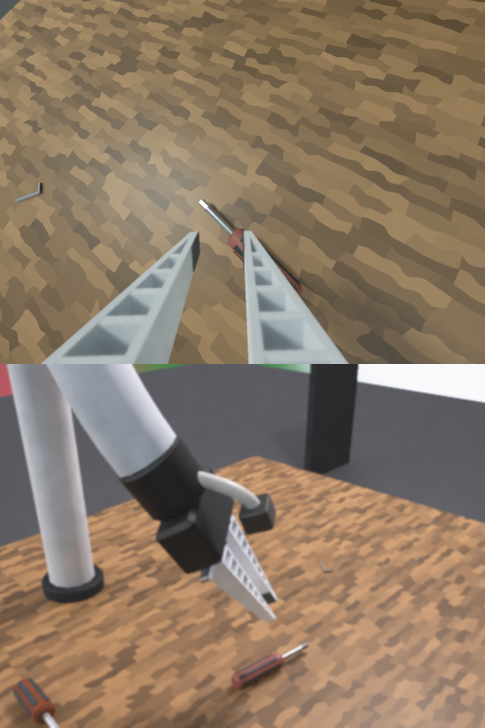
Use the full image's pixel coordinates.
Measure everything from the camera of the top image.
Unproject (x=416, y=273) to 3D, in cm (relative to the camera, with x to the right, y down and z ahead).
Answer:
(13.2, 7.0, 17.9)

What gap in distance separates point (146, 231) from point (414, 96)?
0.290m

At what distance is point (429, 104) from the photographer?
216 millimetres

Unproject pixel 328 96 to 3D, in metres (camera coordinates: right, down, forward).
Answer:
(0.088, -0.087, 0.241)

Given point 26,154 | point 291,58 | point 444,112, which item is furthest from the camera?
point 26,154

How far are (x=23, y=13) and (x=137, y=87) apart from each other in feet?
1.075

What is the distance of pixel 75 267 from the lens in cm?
24.1

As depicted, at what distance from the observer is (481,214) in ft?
0.596

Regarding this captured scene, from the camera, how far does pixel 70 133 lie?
30.0 cm

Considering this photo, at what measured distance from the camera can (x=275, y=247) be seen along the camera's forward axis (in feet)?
0.677

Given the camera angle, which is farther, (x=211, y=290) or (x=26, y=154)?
(x=26, y=154)

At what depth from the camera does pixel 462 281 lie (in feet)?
0.564

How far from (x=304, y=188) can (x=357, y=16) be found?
0.693 ft

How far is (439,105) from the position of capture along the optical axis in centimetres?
21.4

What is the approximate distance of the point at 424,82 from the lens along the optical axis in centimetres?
22.4

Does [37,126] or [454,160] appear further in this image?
[37,126]

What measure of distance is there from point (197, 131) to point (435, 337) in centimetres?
26.6
